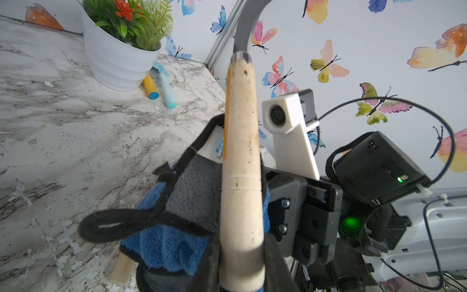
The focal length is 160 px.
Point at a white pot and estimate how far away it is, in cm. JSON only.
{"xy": [120, 64], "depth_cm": 30.7}
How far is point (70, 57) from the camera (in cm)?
33.5
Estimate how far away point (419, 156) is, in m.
0.47
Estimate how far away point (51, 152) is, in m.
0.23
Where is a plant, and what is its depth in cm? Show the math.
Pixel: (138, 21)
Endpoints: (96, 25), (172, 25)
Span in the image = 172 - 96 = 76 px
Physical span ≈ 13.1 cm
Distance from the camera = focal length * physical span / span in the image = 160 * 13.1 / 76 = 27.6 cm
